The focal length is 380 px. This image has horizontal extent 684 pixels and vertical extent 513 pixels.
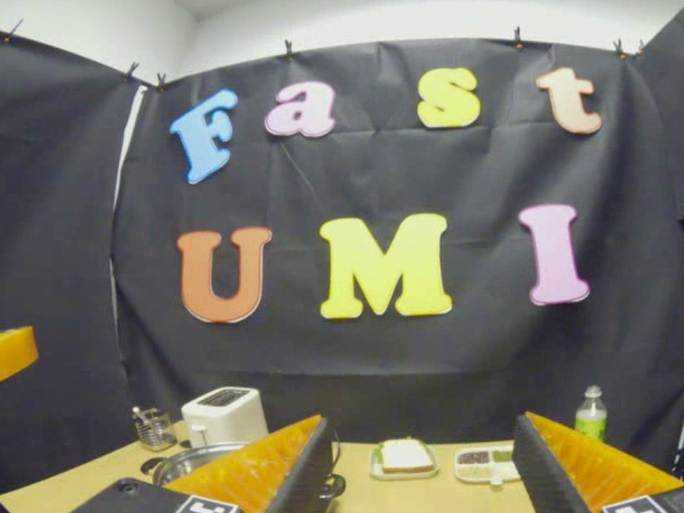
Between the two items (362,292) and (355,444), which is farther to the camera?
(362,292)

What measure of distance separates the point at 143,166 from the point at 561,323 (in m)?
1.42

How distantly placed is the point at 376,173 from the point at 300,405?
790 millimetres

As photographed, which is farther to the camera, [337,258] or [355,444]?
[337,258]

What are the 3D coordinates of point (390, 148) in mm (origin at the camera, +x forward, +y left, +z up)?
(1074, -136, 368)

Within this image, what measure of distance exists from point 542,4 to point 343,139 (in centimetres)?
135.5

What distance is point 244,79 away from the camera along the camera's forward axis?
1.17m

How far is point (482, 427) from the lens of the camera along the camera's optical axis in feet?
2.86

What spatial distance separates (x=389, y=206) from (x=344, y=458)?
0.76m

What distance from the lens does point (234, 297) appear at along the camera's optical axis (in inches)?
41.70

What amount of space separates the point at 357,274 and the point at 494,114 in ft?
2.27

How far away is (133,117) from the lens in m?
1.16

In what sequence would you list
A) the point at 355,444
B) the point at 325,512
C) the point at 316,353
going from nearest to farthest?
the point at 325,512 < the point at 355,444 < the point at 316,353

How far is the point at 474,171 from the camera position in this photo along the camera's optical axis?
996 millimetres

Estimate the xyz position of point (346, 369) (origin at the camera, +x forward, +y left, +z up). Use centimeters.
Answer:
(98.5, -0.5, -34.8)

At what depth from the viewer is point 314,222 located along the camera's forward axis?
1.07 m

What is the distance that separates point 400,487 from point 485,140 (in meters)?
1.04

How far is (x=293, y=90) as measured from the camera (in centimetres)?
113.9

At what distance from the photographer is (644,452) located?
2.231 feet

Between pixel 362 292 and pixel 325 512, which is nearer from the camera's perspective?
pixel 325 512

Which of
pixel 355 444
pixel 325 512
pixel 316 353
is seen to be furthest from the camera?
pixel 316 353

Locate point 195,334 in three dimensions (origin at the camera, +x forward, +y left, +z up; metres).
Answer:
(1.043, 0.449, -0.251)

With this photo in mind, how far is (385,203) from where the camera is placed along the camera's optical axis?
105.0cm
